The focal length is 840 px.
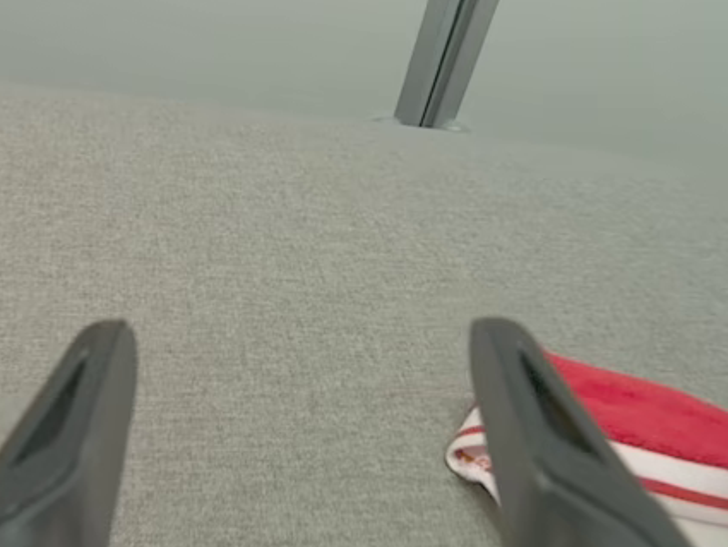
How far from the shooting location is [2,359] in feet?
0.825

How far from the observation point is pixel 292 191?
37.6cm

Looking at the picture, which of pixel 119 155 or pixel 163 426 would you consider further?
pixel 119 155

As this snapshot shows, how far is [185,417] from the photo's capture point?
251mm

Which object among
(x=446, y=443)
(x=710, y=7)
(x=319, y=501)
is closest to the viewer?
(x=319, y=501)

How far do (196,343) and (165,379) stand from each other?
2.0 centimetres

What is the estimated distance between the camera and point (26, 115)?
0.385 meters

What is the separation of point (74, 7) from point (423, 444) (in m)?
0.545

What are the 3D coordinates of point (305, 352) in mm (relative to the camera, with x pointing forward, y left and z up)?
(285, 19, -26)

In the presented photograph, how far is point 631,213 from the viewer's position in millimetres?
438

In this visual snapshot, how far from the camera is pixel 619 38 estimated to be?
0.800 m

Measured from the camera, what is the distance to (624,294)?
0.365 metres

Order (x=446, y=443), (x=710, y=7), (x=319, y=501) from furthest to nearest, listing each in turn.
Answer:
(x=710, y=7) → (x=446, y=443) → (x=319, y=501)

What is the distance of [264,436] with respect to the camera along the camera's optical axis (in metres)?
0.253

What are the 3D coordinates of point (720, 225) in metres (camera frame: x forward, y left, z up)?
(0.454, -0.186, 0.025)

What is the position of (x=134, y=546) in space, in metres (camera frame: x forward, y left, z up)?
(0.216, 0.058, -0.069)

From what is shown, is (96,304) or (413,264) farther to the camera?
(413,264)

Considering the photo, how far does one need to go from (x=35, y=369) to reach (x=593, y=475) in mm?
208

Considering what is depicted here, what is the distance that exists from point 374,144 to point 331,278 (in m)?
0.135

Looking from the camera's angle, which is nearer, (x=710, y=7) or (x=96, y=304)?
(x=96, y=304)

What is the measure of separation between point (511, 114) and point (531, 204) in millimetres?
437

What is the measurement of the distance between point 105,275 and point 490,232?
172mm

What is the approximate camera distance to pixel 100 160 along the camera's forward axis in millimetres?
362
